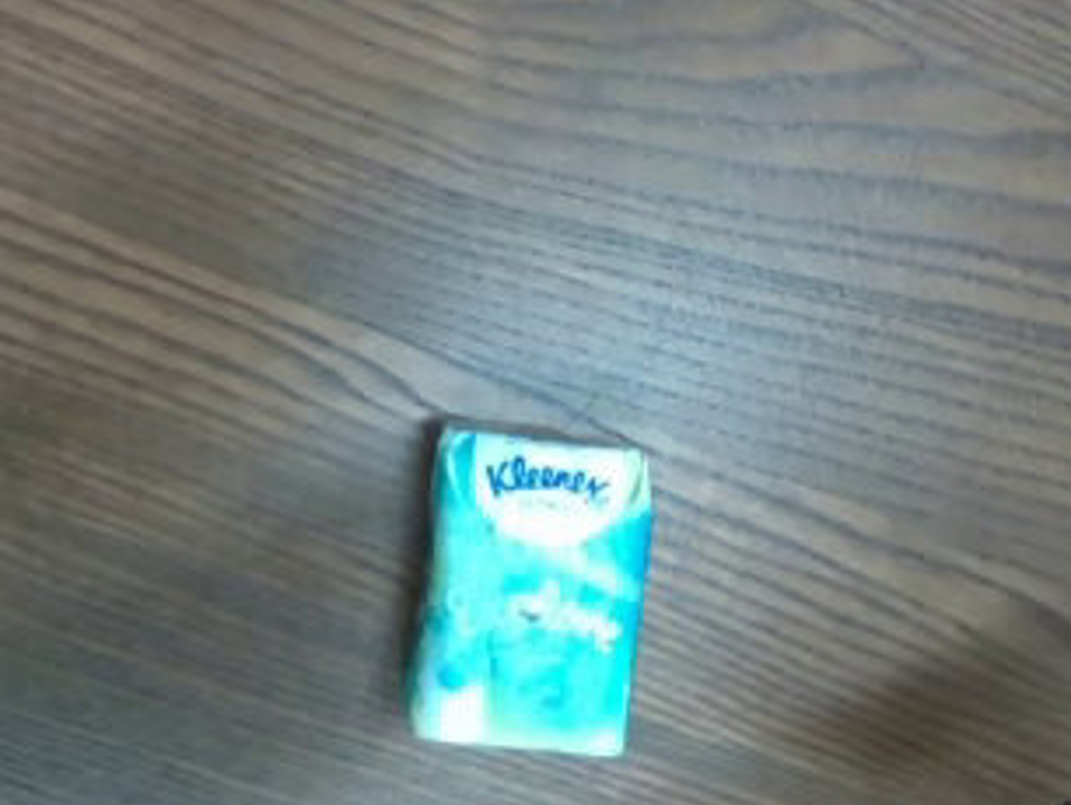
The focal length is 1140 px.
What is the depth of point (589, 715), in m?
0.27
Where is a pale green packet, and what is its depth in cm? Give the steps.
Position in the image: (540, 502)
Endpoints: (516, 745), (548, 443)
Size in the image = √((548 − 516)² + (745 − 443)²) = 304 px
Real size ≈ 7.2 cm
Distance from the camera = focal length × real size ÷ size in the image = 1140 × 7.2 ÷ 304 = 27.0 cm
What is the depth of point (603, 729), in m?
0.27
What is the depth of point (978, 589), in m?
0.31
